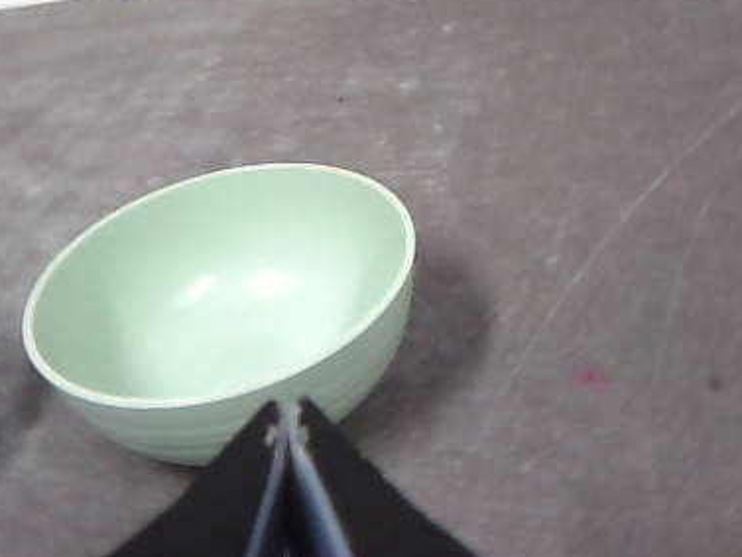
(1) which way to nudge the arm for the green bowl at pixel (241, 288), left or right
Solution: Left.
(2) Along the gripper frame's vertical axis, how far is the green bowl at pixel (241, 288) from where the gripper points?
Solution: 7.4 cm down.
